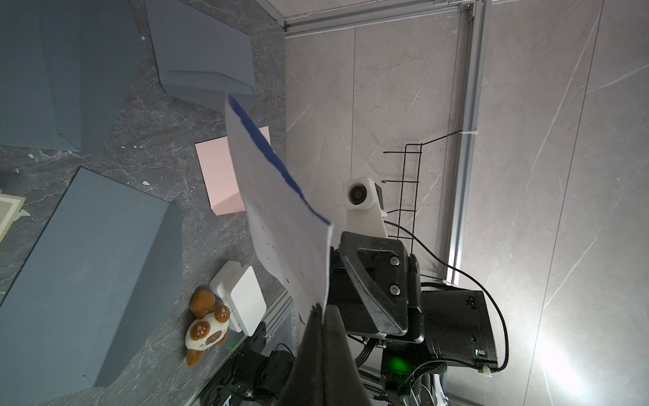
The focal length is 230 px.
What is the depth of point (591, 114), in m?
0.482
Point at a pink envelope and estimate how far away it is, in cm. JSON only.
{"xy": [213, 150], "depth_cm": 41.3}
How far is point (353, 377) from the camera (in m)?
0.062
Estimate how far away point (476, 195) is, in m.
0.581
